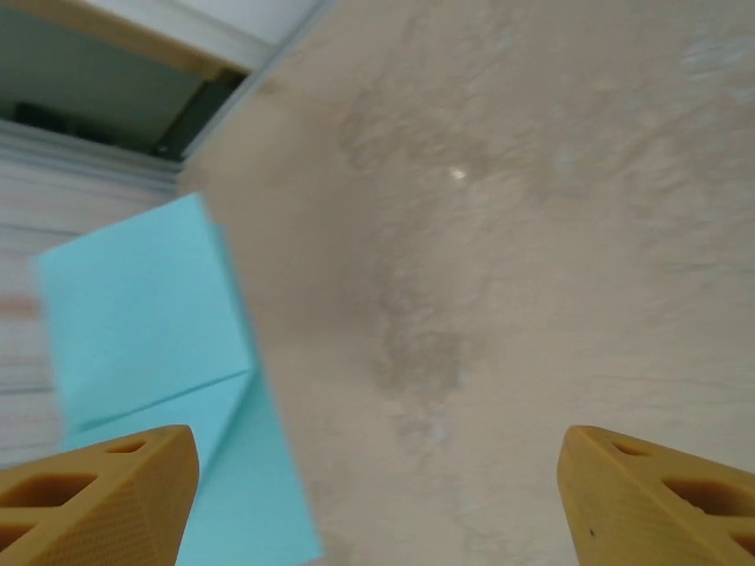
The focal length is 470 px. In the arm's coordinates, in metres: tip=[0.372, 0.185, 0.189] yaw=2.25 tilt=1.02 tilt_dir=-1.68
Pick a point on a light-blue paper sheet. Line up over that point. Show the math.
Light-blue paper sheet: pixel (150, 333)
Where the gripper would land: (675, 403)
Error right in the image ≈ -0.178 m
Error up in the image ≈ 0.032 m
Image right, in the arm's axes = (cos(yaw), sin(yaw)) = (cos(2.25), sin(2.25)) = (-0.628, 0.778)
Image up, in the arm's axes = (-sin(yaw), cos(yaw)) = (-0.778, -0.628)
Move = error right × image right + error up × image up = -0.178 × (-0.628, 0.778) + 0.032 × (-0.778, -0.628) = (0.087, -0.159) m
Goal = tip + move = (0.372, 0.185) + (0.087, -0.159) = (0.459, 0.026) m
Length of the move = √(0.087² + (-0.159)²) = 0.181 m
Lined up already (within 0.02 m)? 0.181 ≥ 0.02, so no
